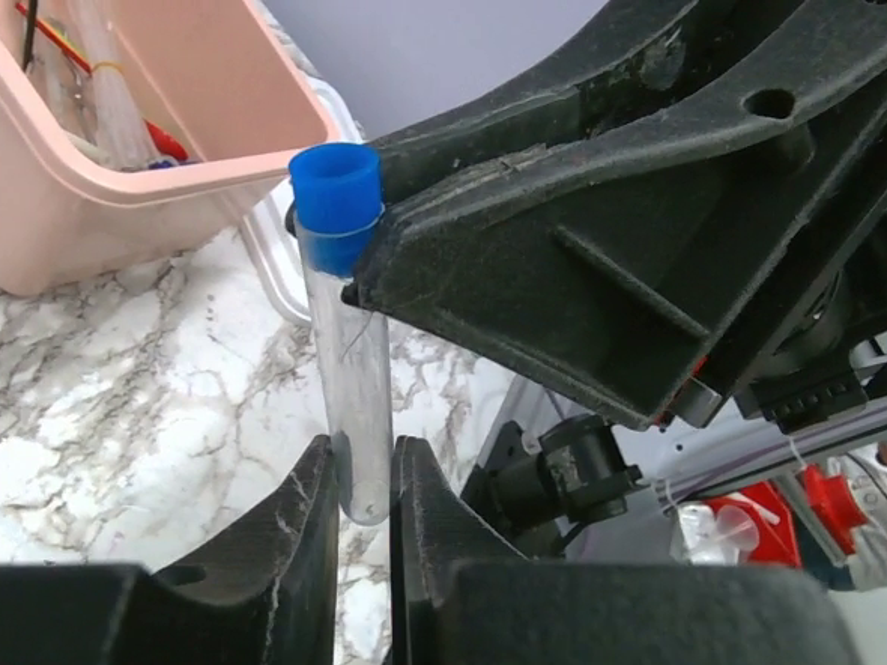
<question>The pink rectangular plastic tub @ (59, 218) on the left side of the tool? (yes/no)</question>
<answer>yes</answer>
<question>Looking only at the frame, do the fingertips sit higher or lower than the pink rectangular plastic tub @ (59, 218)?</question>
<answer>lower</answer>
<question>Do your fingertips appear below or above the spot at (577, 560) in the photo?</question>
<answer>above</answer>
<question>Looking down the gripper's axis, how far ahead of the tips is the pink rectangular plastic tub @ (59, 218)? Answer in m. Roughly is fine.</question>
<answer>0.18</answer>
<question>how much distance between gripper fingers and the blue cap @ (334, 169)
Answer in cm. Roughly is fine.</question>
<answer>7</answer>
